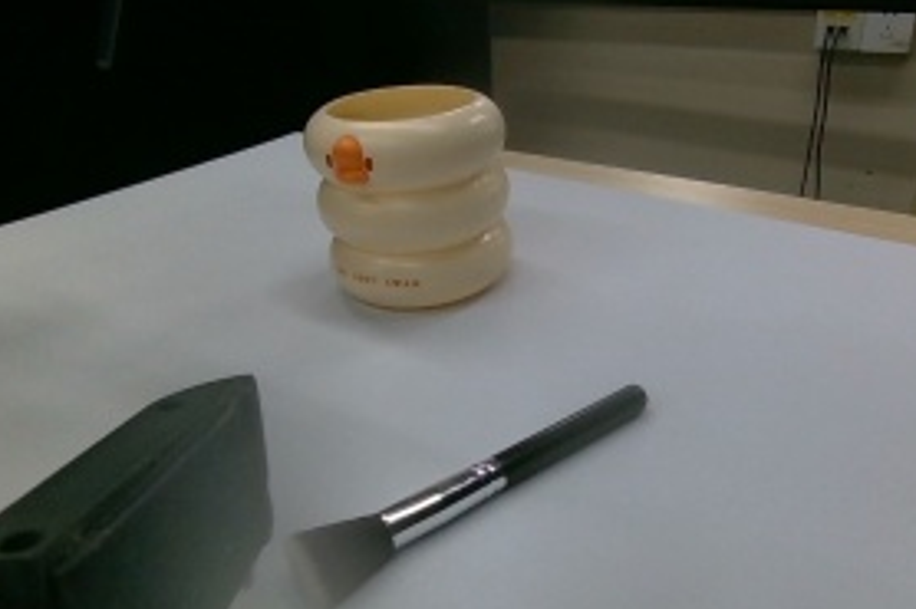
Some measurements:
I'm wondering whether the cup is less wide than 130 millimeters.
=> yes
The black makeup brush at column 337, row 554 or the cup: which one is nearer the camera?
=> black makeup brush
